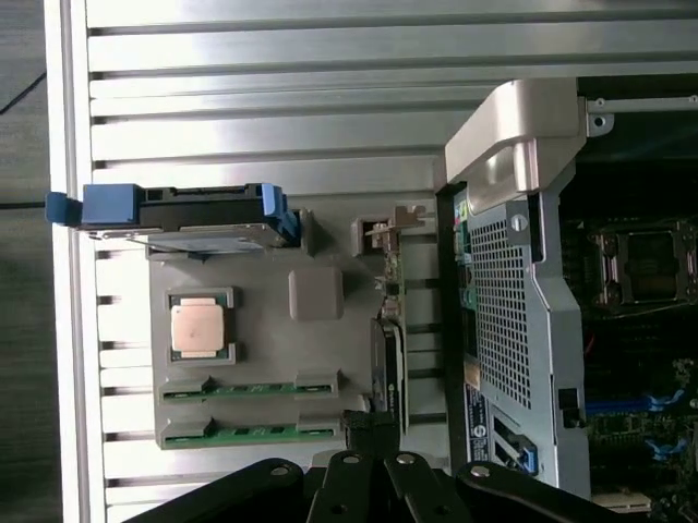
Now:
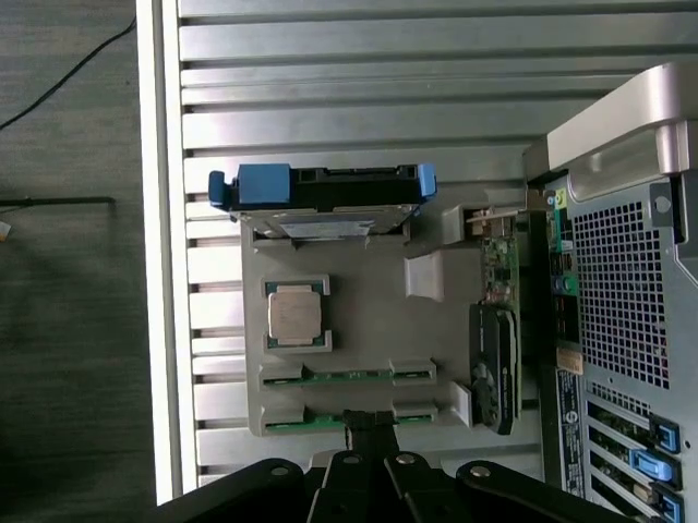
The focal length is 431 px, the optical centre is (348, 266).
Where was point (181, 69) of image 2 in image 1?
[90, 79]
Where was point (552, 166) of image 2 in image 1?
[449, 178]
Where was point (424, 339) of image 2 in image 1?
[331, 352]
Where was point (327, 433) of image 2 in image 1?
[234, 446]
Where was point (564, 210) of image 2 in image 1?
[465, 223]
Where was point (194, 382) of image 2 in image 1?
[102, 395]
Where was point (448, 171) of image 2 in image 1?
[361, 182]
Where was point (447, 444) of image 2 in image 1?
hidden
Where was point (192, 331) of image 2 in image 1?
[101, 343]
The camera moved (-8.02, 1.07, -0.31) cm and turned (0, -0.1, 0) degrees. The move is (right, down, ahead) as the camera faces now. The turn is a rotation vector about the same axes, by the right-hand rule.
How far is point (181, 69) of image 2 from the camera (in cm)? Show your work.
In image 1: (90, 79)
Lens distortion: small
With the camera's turn undone = (90, 79) rotated by (0, 0.1, 0) degrees = (91, 79)
Disparity in x = 91 − 181 = -90 px
Pixels from centre = 91 − 348 = -257 px
Depth = (focal length × move right − pixels from centre × move ahead) / disparity = (431 × (-8.02) − (-257) × (-0.31)) / (-90) = (-3456.62 − 79.67) / (-90) = -3536.29 / (-90) = 39.3 cm
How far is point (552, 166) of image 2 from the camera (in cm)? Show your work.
In image 1: (449, 178)
Lens distortion: small
With the camera's turn undone = (449, 178) rotated by (0, 0.1, 0) degrees = (450, 178)
Disparity in x = 450 − 552 = -102 px
Pixels from centre = 450 − 348 = 102 px
Depth = (focal length × move right − pixels from centre × move ahead) / disparity = (431 × (-8.02) − 102 × (-0.31)) / (-102) = (-3456.62 − (-31.62)) / (-102) = -3425 / (-102) = 33.6 cm
